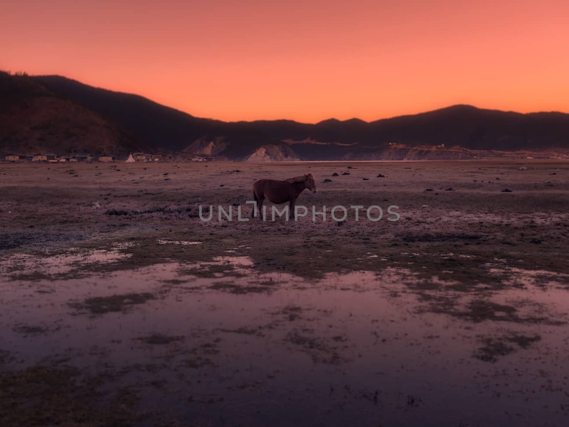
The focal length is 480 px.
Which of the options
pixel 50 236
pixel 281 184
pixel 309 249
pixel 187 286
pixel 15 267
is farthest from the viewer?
pixel 281 184

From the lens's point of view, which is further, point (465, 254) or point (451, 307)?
point (465, 254)

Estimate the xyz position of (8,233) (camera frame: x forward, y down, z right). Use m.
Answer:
(18.89, 0.77, -10.63)

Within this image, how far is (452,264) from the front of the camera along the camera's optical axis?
512 inches

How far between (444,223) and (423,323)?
12.8 metres

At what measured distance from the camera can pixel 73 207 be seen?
1077 inches

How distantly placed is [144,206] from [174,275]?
16325 mm

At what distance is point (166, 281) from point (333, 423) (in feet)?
23.3

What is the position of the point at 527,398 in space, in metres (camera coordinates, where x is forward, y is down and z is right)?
(5.57, 2.17, 2.85)

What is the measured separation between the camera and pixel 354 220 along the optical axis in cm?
2142

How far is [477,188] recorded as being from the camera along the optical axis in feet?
102

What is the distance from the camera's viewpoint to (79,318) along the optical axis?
864cm

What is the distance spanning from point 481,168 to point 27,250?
66486mm

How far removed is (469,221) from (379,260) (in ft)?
28.4

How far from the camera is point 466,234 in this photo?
17.7 meters

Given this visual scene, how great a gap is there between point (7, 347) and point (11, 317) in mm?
1644

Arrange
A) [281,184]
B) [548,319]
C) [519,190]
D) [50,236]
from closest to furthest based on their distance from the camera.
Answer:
[548,319], [50,236], [281,184], [519,190]

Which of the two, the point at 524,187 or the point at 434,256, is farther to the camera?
the point at 524,187

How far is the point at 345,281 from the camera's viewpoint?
1135 cm

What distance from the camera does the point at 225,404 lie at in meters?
5.49

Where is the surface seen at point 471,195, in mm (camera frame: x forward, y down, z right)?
(26512, -993, 10417)

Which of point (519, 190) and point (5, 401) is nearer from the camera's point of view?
point (5, 401)

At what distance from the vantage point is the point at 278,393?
5.75 m
